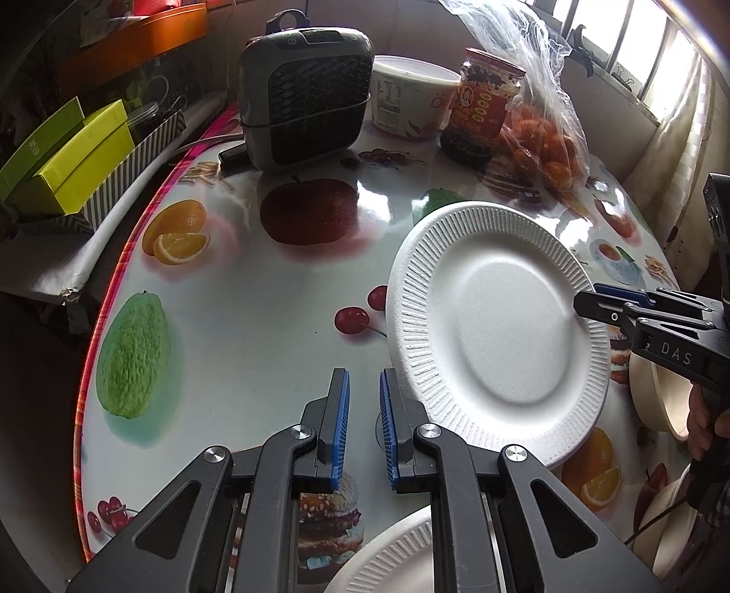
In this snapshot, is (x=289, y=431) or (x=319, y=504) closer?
(x=289, y=431)

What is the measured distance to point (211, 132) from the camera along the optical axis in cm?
28.4

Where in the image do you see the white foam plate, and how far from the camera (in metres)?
(497, 329), 0.153 metres

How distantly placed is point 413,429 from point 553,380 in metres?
0.123

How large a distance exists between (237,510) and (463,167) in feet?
1.090

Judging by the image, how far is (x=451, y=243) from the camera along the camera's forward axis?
0.159m

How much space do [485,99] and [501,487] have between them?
300 millimetres

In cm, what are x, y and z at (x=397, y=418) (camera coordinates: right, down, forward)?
(1.1, 3.6, 8.5)

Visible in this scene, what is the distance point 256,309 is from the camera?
0.166 meters

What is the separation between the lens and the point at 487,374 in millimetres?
140

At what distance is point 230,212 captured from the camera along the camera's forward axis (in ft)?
0.669

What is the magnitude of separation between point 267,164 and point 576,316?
0.275 meters

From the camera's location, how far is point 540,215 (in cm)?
24.7

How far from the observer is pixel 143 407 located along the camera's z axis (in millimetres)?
127

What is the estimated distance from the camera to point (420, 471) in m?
0.066

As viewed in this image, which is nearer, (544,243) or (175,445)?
(175,445)

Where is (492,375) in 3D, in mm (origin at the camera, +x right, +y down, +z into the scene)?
(71, 38, 140)

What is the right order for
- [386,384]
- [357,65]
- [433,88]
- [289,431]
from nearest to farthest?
[289,431]
[386,384]
[357,65]
[433,88]
